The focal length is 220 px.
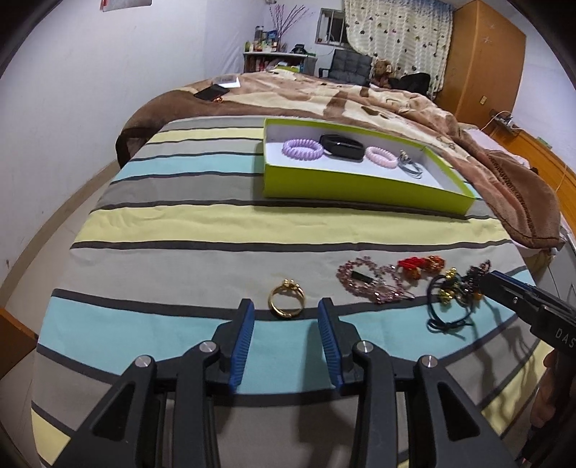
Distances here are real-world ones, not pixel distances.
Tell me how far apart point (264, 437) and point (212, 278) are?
0.10 meters

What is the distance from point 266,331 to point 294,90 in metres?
1.01

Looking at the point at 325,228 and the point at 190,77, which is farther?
the point at 190,77

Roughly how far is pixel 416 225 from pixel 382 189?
0.174 ft

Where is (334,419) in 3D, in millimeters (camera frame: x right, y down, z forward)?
(26, 90, 89)

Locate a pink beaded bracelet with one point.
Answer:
[370, 279]

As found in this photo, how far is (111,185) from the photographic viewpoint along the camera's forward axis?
198 millimetres

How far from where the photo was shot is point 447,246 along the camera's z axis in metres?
0.18

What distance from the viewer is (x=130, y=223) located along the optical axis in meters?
0.16

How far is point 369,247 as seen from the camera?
0.17m

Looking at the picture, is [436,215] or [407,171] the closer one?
[436,215]

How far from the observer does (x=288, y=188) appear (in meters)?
0.19

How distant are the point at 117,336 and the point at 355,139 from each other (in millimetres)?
363

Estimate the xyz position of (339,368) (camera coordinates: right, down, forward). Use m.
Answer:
(0.019, 0.043, 0.069)

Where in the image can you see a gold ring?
(287, 298)

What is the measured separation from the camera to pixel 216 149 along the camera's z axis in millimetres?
260

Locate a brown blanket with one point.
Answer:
(360, 97)

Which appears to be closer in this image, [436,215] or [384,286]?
[384,286]

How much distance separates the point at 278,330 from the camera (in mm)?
123

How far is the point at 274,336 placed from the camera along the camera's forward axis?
0.12 metres
